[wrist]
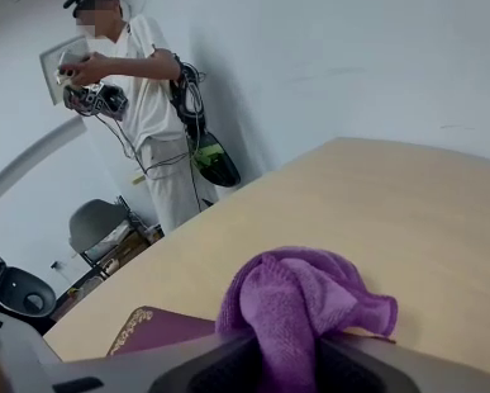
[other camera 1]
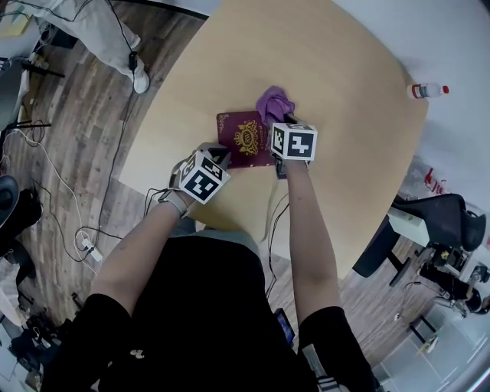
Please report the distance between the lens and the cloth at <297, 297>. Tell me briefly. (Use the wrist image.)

Close to 85mm.

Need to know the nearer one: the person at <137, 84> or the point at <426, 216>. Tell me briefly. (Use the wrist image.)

Closer: the point at <426, 216>

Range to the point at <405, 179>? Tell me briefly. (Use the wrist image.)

Approximately 290mm.

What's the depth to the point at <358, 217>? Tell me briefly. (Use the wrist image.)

About 245mm from the camera.

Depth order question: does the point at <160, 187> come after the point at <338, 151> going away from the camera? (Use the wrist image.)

Yes.

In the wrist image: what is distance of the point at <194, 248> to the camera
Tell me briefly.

It's about 306mm away.

